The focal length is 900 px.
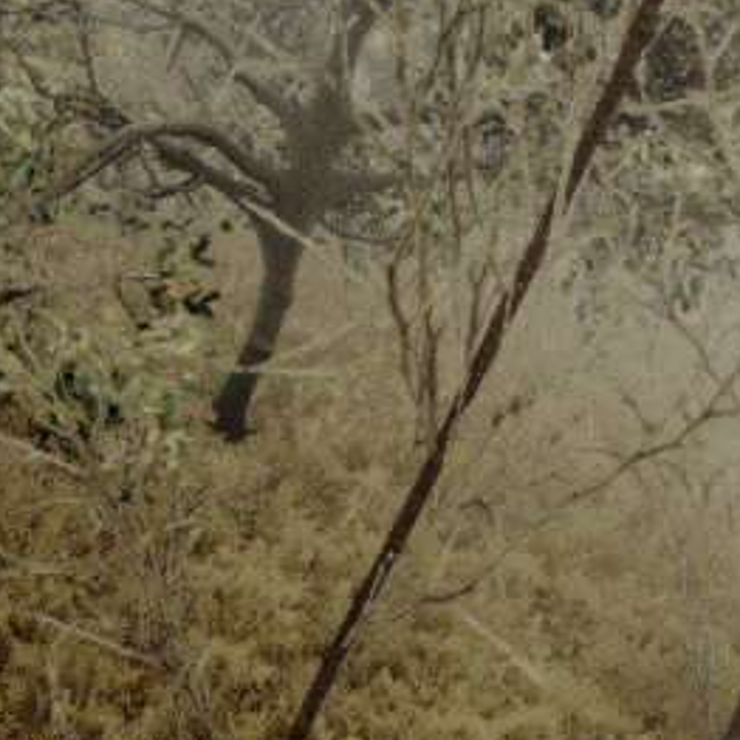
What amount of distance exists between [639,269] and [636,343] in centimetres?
1475

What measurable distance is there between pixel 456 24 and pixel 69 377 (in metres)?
3.24

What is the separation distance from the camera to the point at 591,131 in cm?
303

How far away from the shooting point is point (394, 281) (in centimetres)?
294

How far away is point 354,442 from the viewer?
8.77 m

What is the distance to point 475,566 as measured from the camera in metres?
7.73

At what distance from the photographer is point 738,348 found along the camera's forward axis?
21.1 meters

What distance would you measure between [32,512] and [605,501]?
626 cm

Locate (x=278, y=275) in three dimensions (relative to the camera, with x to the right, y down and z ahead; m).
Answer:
(-0.76, -0.82, 8.28)

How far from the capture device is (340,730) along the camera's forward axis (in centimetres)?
563

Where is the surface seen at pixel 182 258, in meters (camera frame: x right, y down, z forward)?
(-1.03, -0.62, 5.39)

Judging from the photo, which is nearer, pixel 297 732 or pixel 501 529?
pixel 297 732

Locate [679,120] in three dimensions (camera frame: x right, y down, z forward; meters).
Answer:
(2.00, -1.59, 5.66)

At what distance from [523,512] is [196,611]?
3.73m

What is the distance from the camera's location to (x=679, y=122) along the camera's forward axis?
6233 millimetres

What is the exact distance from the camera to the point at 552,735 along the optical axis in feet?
19.0

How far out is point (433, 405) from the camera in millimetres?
3420

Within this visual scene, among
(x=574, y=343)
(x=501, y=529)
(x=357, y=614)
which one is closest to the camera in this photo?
(x=357, y=614)

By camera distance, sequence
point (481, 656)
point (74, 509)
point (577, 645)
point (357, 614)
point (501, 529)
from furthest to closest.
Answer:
point (501, 529) → point (577, 645) → point (74, 509) → point (481, 656) → point (357, 614)

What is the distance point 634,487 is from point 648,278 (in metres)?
6.79

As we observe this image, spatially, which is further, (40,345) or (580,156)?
(40,345)

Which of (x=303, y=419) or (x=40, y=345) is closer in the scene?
(x=40, y=345)

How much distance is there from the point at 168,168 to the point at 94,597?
4.09 meters
